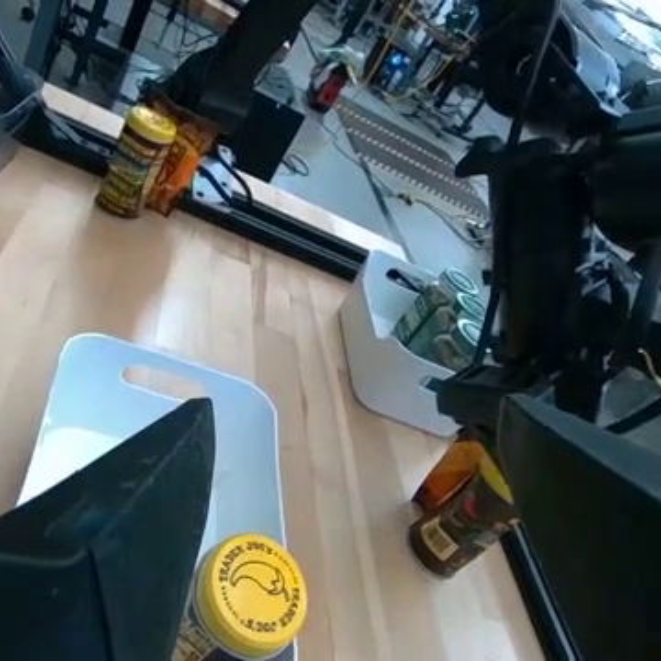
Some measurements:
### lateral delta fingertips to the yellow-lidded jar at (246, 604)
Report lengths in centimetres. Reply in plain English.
The arm's lateral step to align the jaws with the yellow-lidded jar at (246, 604) is 2.9 cm left.

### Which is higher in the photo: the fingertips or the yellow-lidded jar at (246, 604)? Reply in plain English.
The fingertips are higher in the photo.

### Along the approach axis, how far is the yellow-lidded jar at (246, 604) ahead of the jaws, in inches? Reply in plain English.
Along the tool axis, the yellow-lidded jar at (246, 604) sits beyond the tool tip by 3.6 in.

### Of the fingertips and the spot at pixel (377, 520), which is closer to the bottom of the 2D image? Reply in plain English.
The spot at pixel (377, 520) is closer to the bottom edge than the fingertips.

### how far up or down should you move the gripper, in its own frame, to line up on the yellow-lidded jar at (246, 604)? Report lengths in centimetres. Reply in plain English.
For the arm to point straight at the yellow-lidded jar at (246, 604), its up/down shift in the gripper's frame is 13.6 cm down.

